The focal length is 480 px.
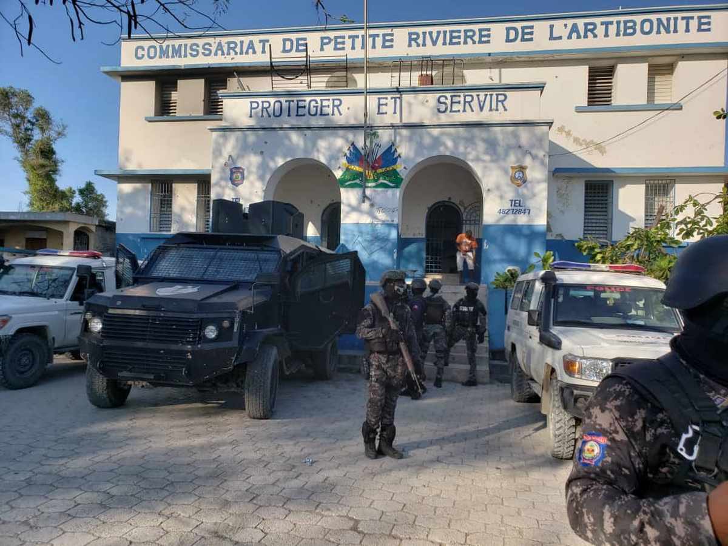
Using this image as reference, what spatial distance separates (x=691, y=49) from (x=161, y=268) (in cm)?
1420

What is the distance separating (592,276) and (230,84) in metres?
13.2

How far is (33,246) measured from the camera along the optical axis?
1894 centimetres

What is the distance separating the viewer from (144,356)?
16.6ft

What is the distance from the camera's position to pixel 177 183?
15266 mm

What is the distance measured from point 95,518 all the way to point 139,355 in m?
2.11

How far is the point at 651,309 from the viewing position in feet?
17.1

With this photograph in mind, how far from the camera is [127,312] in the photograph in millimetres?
5188

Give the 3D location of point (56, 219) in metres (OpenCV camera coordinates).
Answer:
(-11.03, -1.90, 17.34)

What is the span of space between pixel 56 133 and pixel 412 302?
26403 mm

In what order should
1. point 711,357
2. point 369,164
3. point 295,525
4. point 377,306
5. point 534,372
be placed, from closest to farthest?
point 711,357
point 295,525
point 377,306
point 534,372
point 369,164

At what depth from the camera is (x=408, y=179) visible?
12.2 meters

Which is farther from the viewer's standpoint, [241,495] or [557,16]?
[557,16]

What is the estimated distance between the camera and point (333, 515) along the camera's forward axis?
3.35m

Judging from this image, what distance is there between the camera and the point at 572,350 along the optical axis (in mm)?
4387

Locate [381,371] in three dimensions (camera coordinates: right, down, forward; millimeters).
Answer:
(166, 913, 4480)

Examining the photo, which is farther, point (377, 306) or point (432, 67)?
point (432, 67)

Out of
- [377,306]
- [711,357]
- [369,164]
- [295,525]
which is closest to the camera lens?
[711,357]

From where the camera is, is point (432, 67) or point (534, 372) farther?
point (432, 67)

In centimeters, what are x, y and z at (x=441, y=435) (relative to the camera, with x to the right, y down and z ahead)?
(84, 178, 529)

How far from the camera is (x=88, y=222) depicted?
60.5ft

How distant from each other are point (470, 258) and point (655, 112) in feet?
20.9

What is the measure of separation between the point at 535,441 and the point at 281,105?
10580 millimetres
